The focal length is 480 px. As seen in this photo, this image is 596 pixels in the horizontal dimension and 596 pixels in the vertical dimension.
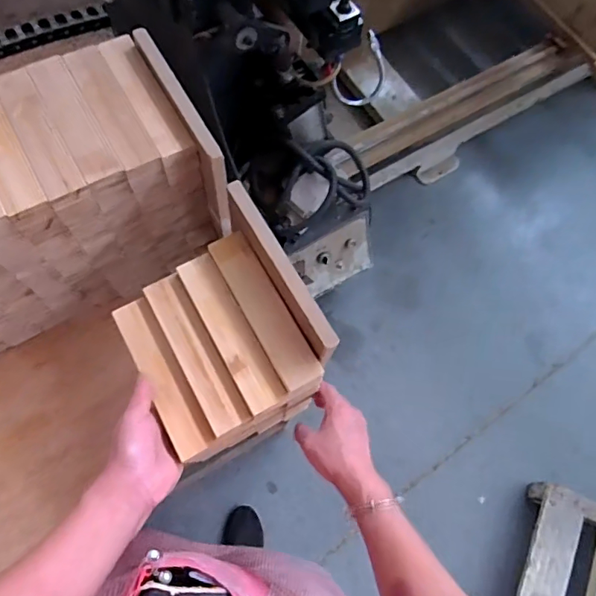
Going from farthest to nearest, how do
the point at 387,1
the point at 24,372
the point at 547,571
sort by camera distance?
the point at 387,1 > the point at 547,571 > the point at 24,372

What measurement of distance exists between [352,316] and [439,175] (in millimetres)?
581

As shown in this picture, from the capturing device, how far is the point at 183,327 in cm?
52.5

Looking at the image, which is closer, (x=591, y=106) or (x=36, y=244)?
(x=36, y=244)

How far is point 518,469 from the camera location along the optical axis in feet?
4.30

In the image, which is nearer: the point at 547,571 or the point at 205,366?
the point at 205,366

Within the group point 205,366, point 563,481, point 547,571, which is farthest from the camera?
point 563,481

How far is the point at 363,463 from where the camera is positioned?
488 millimetres

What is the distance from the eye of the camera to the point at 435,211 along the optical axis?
62.09 inches

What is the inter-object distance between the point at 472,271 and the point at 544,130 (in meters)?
0.57

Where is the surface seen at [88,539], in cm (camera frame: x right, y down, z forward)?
(-17.2, 19.9, 39.5)

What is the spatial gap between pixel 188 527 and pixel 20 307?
856 millimetres

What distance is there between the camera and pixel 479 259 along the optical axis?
4.921 feet

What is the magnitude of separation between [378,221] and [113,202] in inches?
43.54

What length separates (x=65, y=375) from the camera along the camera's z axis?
72.7cm

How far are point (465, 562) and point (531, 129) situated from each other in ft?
4.45

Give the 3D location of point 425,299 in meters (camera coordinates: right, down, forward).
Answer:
(0.392, 0.006, 1.474)

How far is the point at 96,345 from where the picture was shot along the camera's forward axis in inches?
29.56

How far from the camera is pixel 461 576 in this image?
4.137 ft

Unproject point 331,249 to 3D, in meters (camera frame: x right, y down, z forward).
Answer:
(0.088, -0.127, 1.254)

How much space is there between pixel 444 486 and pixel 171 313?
107.8 centimetres

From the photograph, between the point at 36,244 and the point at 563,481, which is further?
the point at 563,481

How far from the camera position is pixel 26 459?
0.67m
